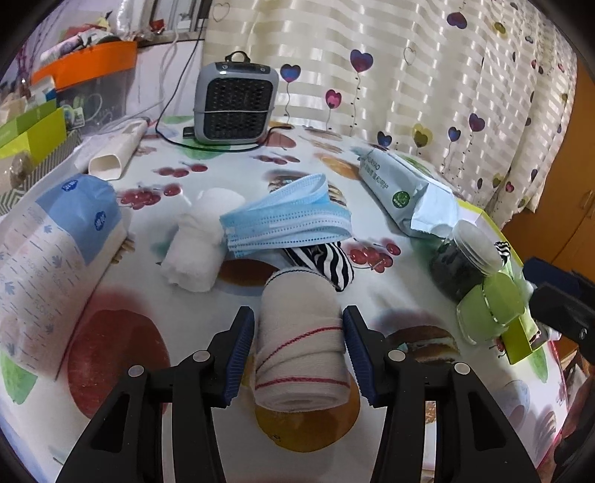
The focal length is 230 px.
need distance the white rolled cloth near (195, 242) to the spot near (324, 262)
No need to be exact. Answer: 9 centimeters
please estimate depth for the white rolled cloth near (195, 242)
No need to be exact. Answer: 14 centimeters
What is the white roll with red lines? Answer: It looks like a rolled elastic bandage.
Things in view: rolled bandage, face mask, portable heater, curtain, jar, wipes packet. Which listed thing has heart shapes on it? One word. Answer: Curtain
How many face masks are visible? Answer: There is one face mask visible.
